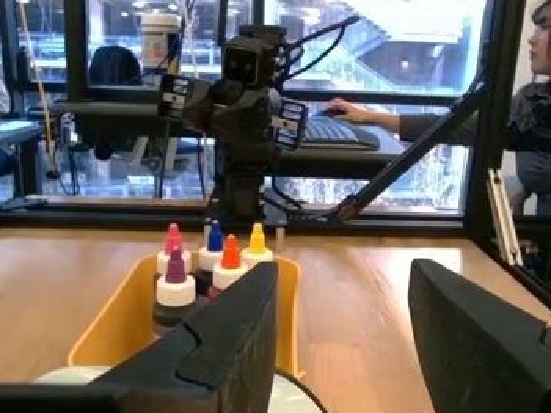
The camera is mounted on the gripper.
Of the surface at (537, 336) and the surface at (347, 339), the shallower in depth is the surface at (537, 336).
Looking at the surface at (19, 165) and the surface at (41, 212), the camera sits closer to the surface at (41, 212).
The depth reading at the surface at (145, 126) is 42.2 inches.
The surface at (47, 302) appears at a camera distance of 21.2 inches.
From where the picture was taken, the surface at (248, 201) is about 29.8 inches away.
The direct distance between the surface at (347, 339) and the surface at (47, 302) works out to 12.4 inches.
